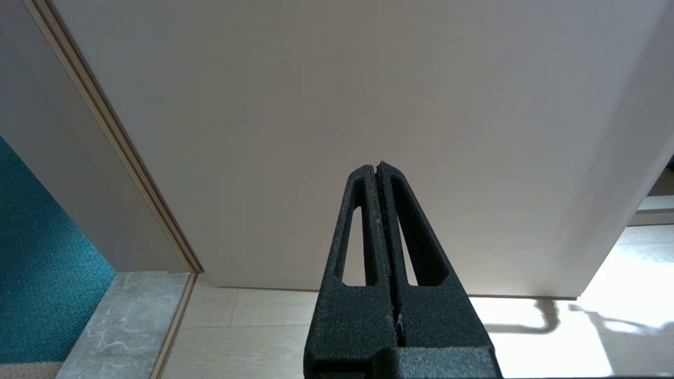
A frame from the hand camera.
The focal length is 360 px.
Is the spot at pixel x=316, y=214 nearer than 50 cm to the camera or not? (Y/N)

N

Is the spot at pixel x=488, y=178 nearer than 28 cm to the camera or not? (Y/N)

N

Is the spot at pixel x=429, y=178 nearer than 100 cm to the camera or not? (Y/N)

Y

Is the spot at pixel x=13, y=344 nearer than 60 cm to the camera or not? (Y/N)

N

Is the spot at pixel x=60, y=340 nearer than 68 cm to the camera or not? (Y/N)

N

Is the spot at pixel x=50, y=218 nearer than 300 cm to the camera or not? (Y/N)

Y

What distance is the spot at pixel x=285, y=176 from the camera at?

About 70.1 cm

